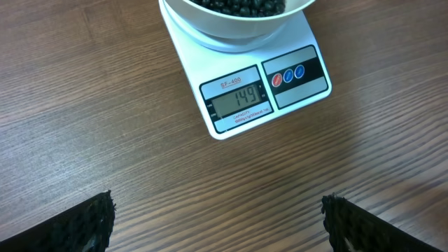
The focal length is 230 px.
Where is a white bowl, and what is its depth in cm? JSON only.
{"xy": [221, 25], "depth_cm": 17.4}
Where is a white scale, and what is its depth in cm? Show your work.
Pixel: (259, 77)
Opposite edges: (185, 72), (307, 23)
Size in the image = √((307 − 185)² + (72 − 23)²) = 131 px
True size ≈ 14.9 cm
Distance = focal length × true size / size in the image = 230 × 14.9 / 131 = 26.2 cm
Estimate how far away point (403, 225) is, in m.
0.271
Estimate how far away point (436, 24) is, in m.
0.310
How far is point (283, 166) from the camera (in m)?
0.259
